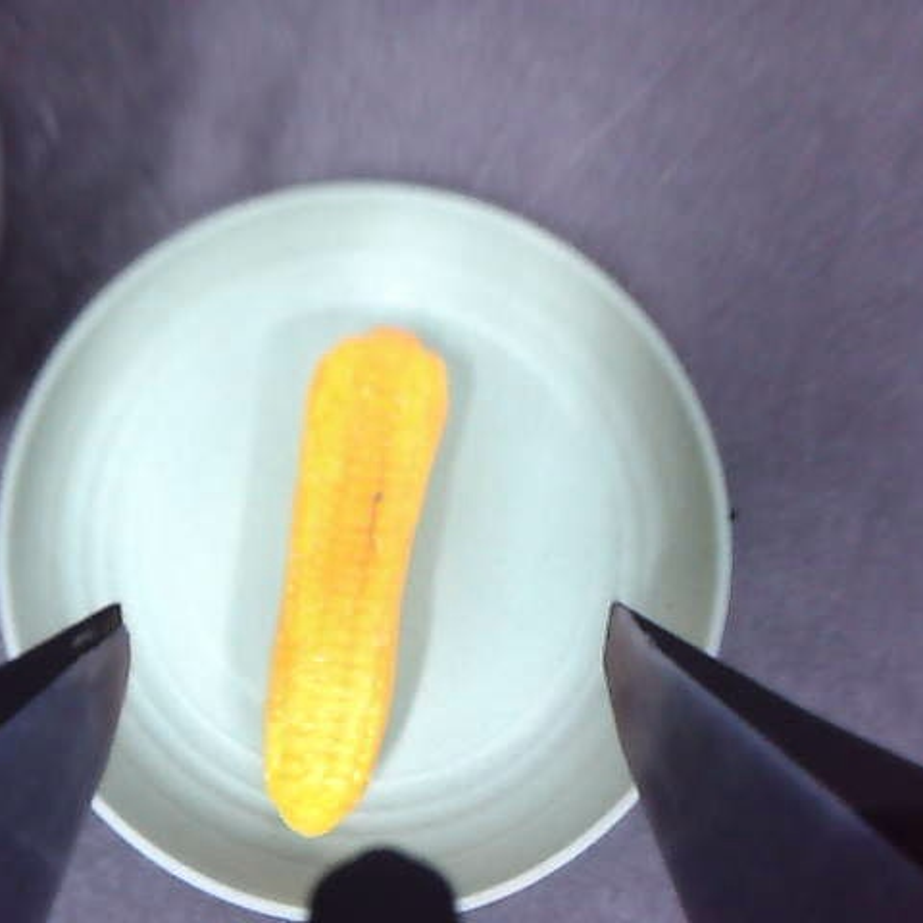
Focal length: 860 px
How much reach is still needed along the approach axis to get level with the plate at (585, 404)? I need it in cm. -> Approximately 13.3 centimeters.
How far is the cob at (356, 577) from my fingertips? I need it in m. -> Close to 0.087 meters.
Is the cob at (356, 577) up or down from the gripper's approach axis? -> It's down.
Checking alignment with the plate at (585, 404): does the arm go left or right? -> Right, that's it.
